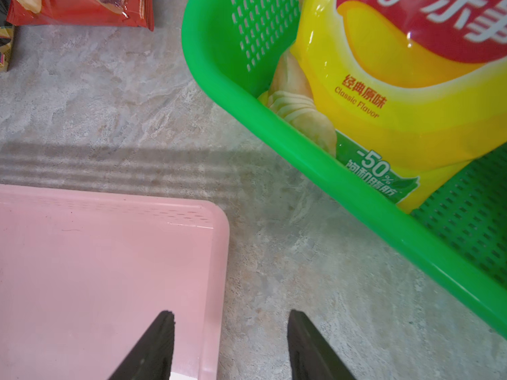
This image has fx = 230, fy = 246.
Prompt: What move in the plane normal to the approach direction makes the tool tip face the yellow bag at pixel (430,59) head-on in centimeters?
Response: The end effector points straight at the yellow bag at pixel (430,59) after shifting 9.2 centimetres to the right and 9.1 centimetres up.

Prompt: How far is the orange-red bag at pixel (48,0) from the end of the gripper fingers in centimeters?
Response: The gap from the gripper tips to the orange-red bag at pixel (48,0) is around 38.9 centimetres.

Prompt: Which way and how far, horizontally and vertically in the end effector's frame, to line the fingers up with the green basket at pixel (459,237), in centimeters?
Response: To line the gripper up with the green basket at pixel (459,237) in its own frame, it should move 18.8 centimetres to the right and 2.9 centimetres down.

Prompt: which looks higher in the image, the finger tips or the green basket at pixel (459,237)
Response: The green basket at pixel (459,237) is higher in the image.

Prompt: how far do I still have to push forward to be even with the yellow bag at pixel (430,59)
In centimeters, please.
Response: For the fingertips to be even with the yellow bag at pixel (430,59), the arm must advance 5.9 centimetres.

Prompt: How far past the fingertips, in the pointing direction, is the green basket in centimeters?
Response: The remaining forward travel before the fingers are even with the green basket is 9.1 centimetres.

